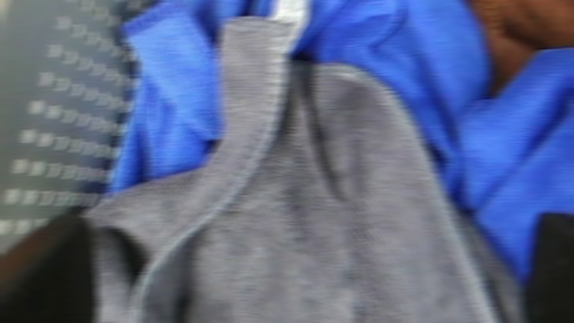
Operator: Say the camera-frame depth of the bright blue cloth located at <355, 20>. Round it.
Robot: 29 centimeters or so.
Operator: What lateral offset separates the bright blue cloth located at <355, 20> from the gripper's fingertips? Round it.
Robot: About 2 centimeters to the right, I think.
